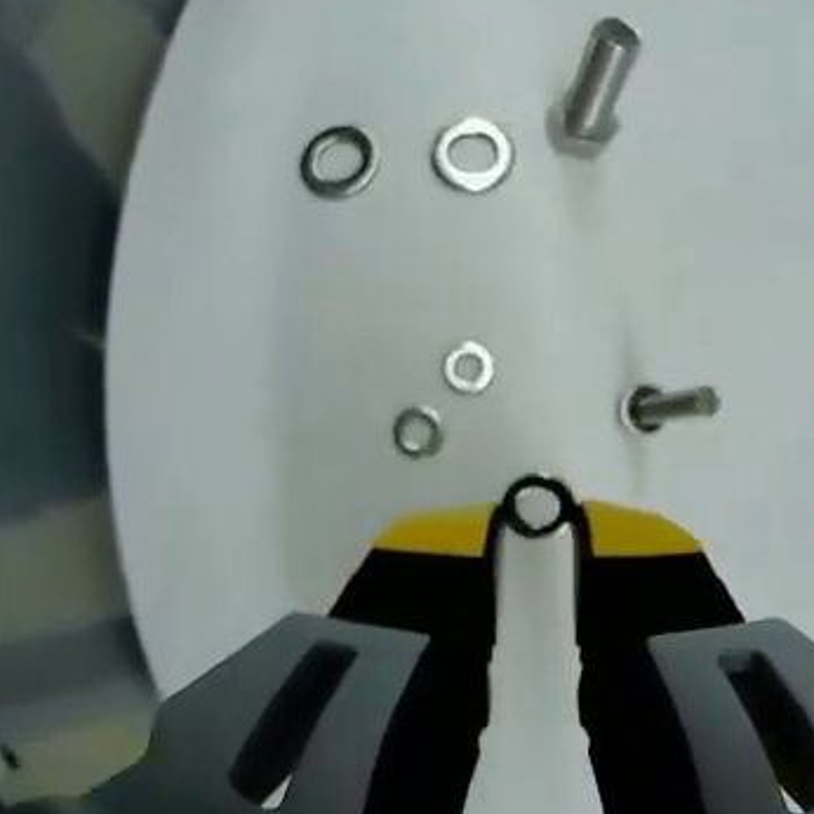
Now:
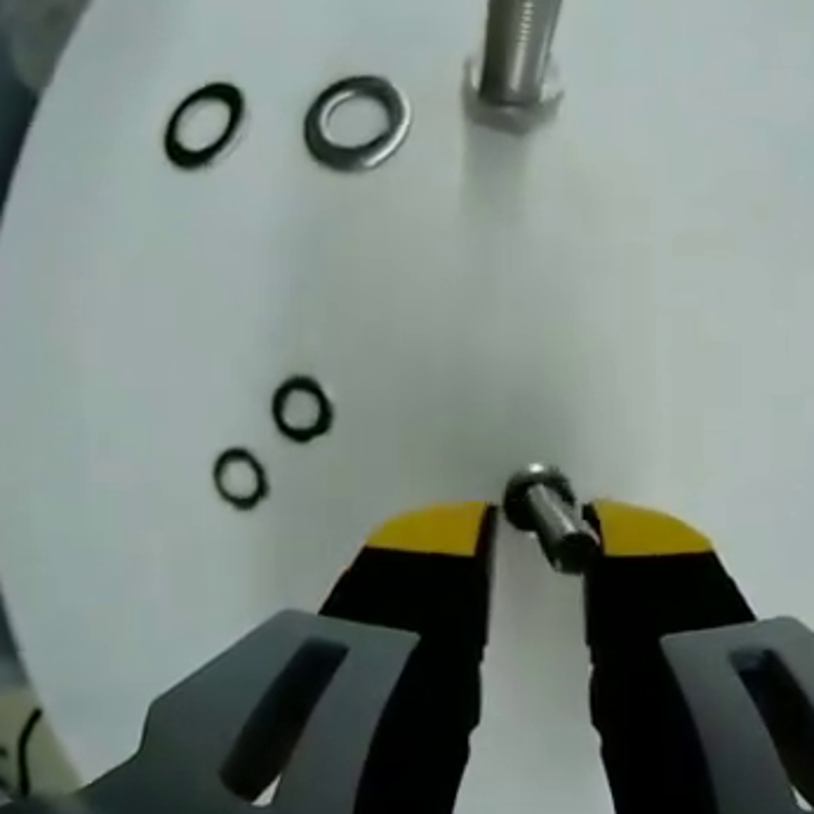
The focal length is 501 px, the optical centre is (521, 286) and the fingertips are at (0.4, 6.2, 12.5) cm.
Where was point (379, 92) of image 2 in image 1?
[485, 131]
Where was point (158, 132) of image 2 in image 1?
[293, 168]
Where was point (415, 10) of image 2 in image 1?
[490, 58]
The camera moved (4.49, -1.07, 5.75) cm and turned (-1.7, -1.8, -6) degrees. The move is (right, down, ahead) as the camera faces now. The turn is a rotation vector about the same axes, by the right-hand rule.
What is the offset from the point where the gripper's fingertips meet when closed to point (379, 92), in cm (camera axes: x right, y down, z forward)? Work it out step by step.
Same point in image 1: (485, 131)
Lens distortion: too large to triangulate
Depth by eye ≈ 15.3 cm
Right of the camera ≈ -4.7 cm
Down from the camera ≈ -6.5 cm
From the fingertips = (right, down, depth) - fingertips = (-4.7, -6.5, 15.3) - (0.4, 6.2, 12.5) = (-5.1, -12.7, 2.8) cm
Between the fingers? no
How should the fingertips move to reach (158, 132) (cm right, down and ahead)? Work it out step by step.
Same point in image 1: (293, 168)
Lens distortion: too large to triangulate
Depth by eye ≈ 14.3 cm
Right of the camera ≈ -13.4 cm
Down from the camera ≈ -5.7 cm
From the fingertips = (right, down, depth) - fingertips = (-13.4, -5.7, 14.3) - (0.4, 6.2, 12.5) = (-13.8, -11.9, 1.8) cm
Between the fingers? no
